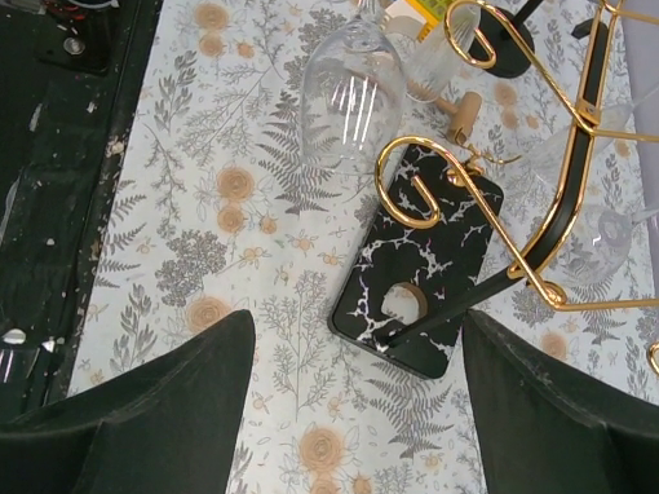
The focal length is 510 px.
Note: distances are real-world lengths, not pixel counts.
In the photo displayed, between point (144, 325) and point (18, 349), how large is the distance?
0.340 feet

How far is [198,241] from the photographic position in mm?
529

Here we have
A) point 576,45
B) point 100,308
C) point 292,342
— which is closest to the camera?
point 100,308

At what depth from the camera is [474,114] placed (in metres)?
0.651

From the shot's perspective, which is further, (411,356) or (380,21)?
(380,21)

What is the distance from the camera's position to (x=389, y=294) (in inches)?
21.90

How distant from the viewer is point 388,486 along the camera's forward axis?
1.653 feet

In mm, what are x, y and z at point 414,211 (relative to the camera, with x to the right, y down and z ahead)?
(99, -41, 587)

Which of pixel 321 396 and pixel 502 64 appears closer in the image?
pixel 321 396

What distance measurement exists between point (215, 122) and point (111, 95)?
10.9cm

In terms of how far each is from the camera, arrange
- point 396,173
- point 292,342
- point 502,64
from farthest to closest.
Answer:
point 502,64 → point 396,173 → point 292,342

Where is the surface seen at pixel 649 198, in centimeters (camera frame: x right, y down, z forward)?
(48.2, -7.3, 73.2)

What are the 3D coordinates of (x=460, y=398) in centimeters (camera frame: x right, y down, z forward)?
(14.6, 16.9, 55.3)

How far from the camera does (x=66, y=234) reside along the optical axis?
1.641ft

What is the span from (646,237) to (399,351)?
1.463 ft

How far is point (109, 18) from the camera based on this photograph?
569 millimetres

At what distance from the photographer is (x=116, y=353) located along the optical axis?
0.476 metres

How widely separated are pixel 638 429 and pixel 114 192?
533mm

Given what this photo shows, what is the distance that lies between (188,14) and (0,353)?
1.353 feet

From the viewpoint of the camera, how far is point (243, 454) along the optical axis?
1.569 ft

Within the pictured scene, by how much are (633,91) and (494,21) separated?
281mm

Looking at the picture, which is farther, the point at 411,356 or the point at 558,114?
the point at 558,114

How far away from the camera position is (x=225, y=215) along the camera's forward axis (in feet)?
1.787
